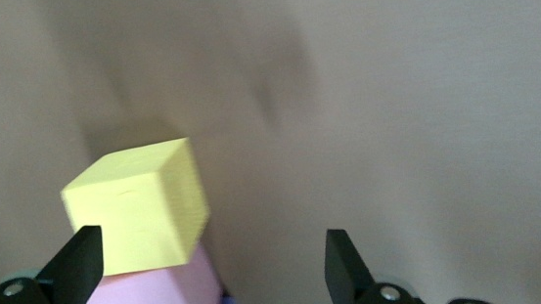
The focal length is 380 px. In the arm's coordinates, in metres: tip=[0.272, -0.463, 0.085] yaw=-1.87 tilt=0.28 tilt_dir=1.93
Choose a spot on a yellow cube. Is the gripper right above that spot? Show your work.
Yellow cube: pixel (140, 205)
Where the gripper would land: (253, 163)
Gap right in the image ≈ -0.052 m
Gap up in the image ≈ -0.004 m
Image right, in the arm's axes = (cos(yaw), sin(yaw)) = (cos(-1.87), sin(-1.87)) = (-0.295, -0.956)
Image up, in the arm's axes = (-sin(yaw), cos(yaw)) = (0.956, -0.295)
Move = gap right × image right + gap up × image up = -0.052 × (-0.295, -0.956) + (-0.004) × (0.956, -0.295) = (0.012, 0.051) m
Goal = tip + move = (0.272, -0.463) + (0.012, 0.051) = (0.284, -0.412) m
Distance to move = √(0.012² + 0.051²) = 0.052 m
Lined up (within 0.02 m)? 0.052 ≥ 0.02, so no
